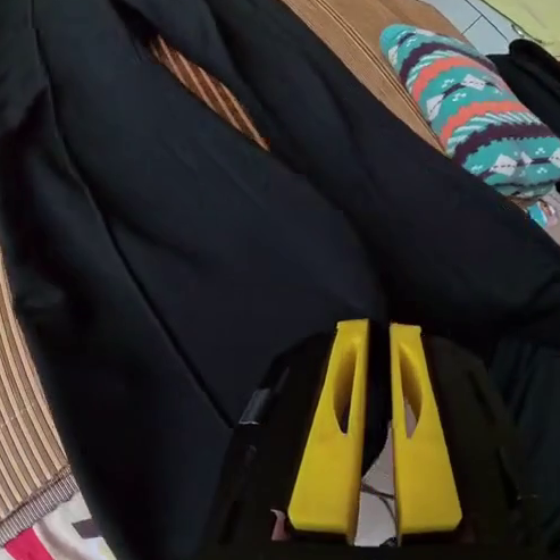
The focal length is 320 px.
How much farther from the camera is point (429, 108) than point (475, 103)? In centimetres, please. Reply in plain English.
5.2 cm, approximately.
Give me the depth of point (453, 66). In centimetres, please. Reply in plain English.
Its depth is about 36.2 cm.
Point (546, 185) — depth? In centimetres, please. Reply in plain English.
I'd estimate 36.5 cm.
